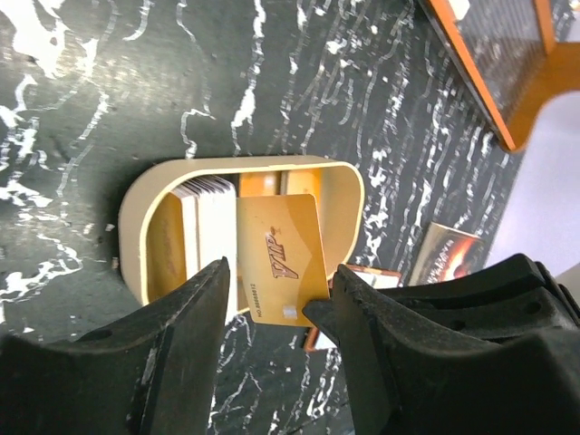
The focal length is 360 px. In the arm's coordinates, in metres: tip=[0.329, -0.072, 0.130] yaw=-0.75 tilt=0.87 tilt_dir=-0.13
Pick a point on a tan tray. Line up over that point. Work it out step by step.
Tan tray: pixel (343, 188)
Spot straight below the gripper: (208, 225)
Error right in the image: about 0.147 m
Error up in the image: about -0.020 m, ignoring height (the point only appears above the landing spot because of the viewpoint)
Image right, in the arm's axes = (cos(yaw), sin(yaw)) = (cos(-0.75), sin(-0.75)) = (0.732, -0.682)
Image up, in the arm's axes = (-sin(yaw), cos(yaw)) = (0.682, 0.732)
Move = error right * image right + error up * image up = 0.147 * (0.732, -0.682) + (-0.020) * (0.682, 0.732) = (0.094, -0.115) m
New position = tip + move = (0.329, -0.072) + (0.094, -0.115) = (0.423, -0.187) m
Length of the move = sqrt(0.094^2 + (-0.115)^2) = 0.149 m
Already lined up (within 0.02 m)? 0.149 >= 0.02, so no
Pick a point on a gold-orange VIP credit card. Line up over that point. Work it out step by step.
Gold-orange VIP credit card: pixel (281, 258)
Spot straight below the gripper: (208, 225)
Error right in the image: about 0.032 m
Error up in the image: about -0.024 m
Image right, in the arm's axes = (cos(yaw), sin(yaw)) = (cos(-0.75), sin(-0.75)) = (0.732, -0.682)
Image up, in the arm's axes = (-sin(yaw), cos(yaw)) = (0.682, 0.732)
Move = error right * image right + error up * image up = 0.032 * (0.732, -0.682) + (-0.024) * (0.682, 0.732) = (0.007, -0.039) m
New position = tip + move = (0.329, -0.072) + (0.007, -0.039) = (0.336, -0.111) m
Length of the move = sqrt(0.007^2 + (-0.039)^2) = 0.040 m
Already lined up (within 0.02 m)? 0.040 >= 0.02, so no
